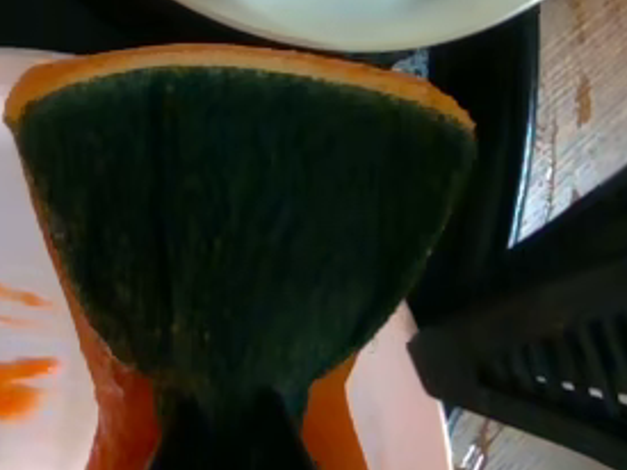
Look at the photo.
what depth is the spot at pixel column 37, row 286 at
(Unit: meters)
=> 0.149
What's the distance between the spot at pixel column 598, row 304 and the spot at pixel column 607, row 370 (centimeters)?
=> 1.5
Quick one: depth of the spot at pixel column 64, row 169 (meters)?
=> 0.085
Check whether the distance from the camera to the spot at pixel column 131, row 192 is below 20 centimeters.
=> yes
